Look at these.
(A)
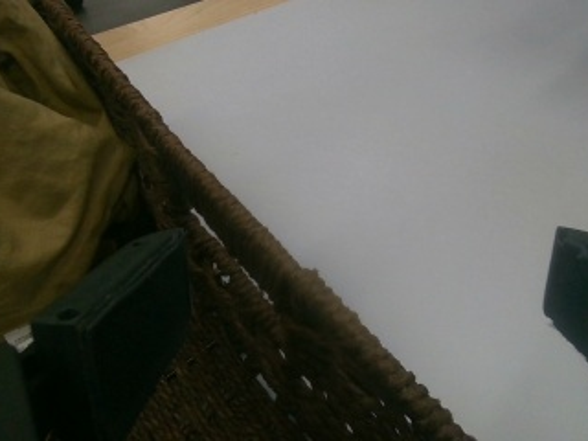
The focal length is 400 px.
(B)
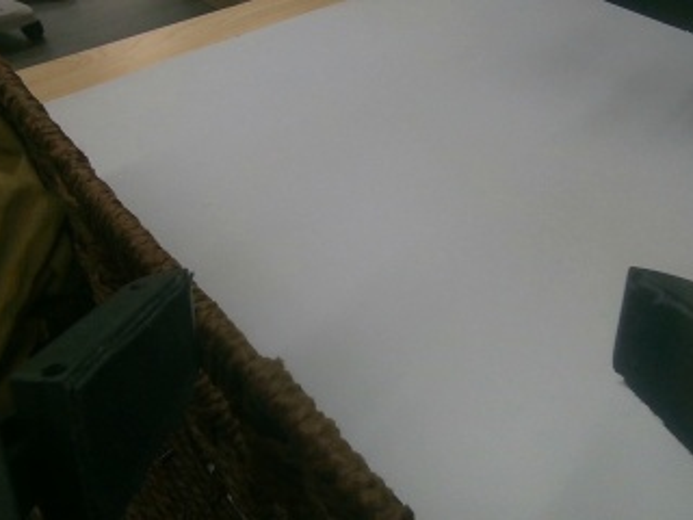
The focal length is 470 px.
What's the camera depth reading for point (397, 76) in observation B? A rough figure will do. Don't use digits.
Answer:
Forty centimetres.
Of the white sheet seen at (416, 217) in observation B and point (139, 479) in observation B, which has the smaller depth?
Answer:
Point (139, 479) in observation B.
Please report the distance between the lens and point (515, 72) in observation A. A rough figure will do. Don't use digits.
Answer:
Thirty-nine centimetres.
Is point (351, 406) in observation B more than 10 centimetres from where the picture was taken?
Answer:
Yes.
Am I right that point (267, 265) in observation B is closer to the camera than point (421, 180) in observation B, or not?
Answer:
Yes.
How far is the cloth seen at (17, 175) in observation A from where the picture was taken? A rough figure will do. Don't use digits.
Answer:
Seventeen centimetres.
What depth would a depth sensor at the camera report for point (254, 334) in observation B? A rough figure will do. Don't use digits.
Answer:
Twenty-three centimetres.
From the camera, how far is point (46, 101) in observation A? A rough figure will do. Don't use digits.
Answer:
Twenty centimetres.
